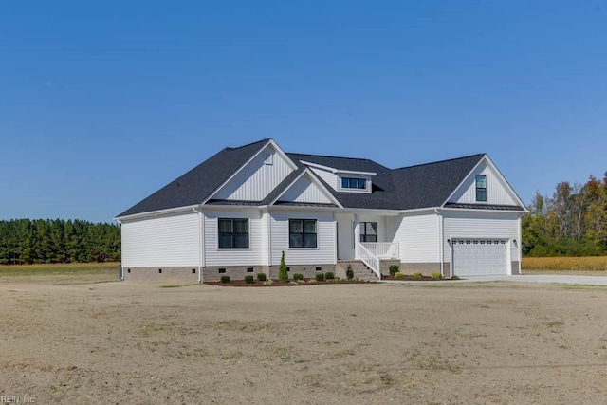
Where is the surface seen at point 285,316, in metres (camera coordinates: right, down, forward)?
(-0.45, 2.75, 16.83)

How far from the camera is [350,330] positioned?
14.3m

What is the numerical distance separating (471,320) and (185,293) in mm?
12580

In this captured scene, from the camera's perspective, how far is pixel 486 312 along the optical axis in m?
17.9

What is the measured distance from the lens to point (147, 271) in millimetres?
38562

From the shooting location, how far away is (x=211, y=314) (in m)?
17.3

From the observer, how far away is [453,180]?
40.3 metres

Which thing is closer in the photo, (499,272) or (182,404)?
(182,404)

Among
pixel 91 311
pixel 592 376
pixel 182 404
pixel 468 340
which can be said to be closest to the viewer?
pixel 182 404

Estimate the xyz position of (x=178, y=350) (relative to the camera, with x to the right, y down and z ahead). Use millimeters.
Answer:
(-2127, 2523, 11891)

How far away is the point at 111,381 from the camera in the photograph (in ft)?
31.1

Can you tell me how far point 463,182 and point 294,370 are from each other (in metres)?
31.0

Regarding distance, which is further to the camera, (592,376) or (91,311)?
(91,311)

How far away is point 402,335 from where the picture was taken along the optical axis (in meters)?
13.7

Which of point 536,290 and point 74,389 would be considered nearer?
point 74,389

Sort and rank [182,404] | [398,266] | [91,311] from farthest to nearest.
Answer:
1. [398,266]
2. [91,311]
3. [182,404]

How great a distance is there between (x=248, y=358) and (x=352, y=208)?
88.7 ft

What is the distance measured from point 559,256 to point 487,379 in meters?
55.7

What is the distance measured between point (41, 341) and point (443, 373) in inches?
281

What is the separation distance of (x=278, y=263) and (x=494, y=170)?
1492 cm

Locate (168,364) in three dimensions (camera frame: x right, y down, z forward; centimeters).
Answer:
(-206, 247, 1064)

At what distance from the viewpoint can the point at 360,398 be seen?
8.84 metres

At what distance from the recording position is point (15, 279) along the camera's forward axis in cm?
4303
